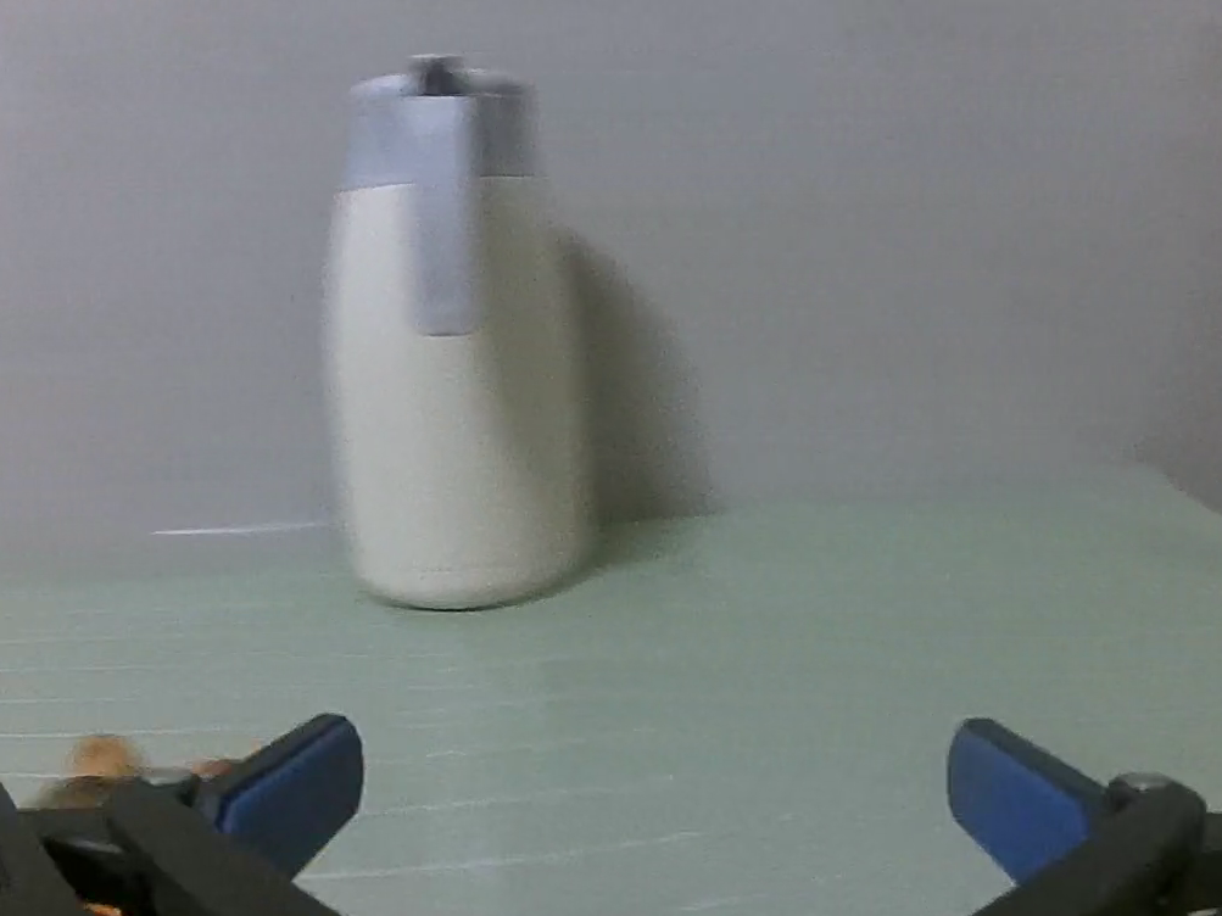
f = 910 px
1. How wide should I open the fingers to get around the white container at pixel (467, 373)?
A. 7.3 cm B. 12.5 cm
B. 12.5 cm
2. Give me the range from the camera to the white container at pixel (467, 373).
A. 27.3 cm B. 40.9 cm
B. 40.9 cm
